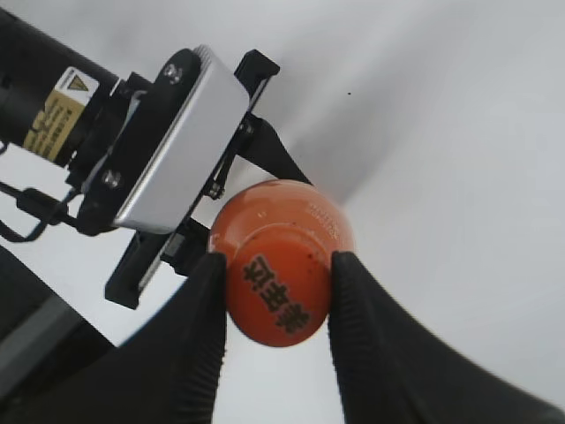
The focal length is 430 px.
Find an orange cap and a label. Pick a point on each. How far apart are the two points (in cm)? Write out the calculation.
Orange cap: at (277, 233), depth ≈ 11.9 cm
Label: at (75, 88), depth ≈ 20.2 cm
Difference in the image plane ≈ 11.2 cm
Depth difference = 20.2 − 11.9 = 8.3 cm
Straight-line distance = √(difference in the image plane² + depth difference²) = √(11.2² + 8.3²) = 13.9 cm
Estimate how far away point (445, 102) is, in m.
0.350
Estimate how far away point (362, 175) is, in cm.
35.5
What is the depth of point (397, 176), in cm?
35.4
